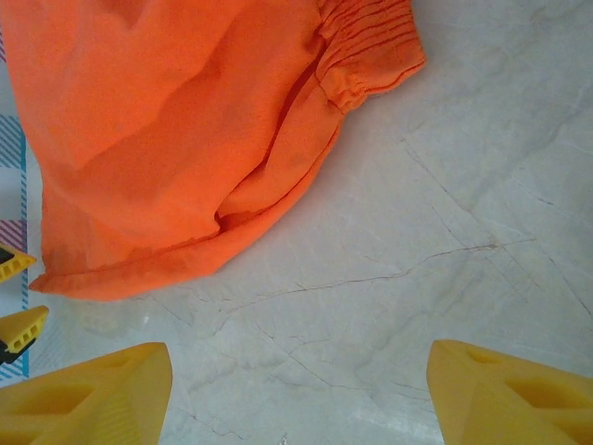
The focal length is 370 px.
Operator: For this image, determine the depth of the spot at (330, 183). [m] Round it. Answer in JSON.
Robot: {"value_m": 0.18}
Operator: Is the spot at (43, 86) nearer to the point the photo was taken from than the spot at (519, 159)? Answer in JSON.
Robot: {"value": false}
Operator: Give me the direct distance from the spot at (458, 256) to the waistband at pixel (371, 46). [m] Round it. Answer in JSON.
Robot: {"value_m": 0.09}
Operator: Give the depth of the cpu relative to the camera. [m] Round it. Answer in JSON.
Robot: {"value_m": null}
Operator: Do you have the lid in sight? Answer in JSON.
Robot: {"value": false}
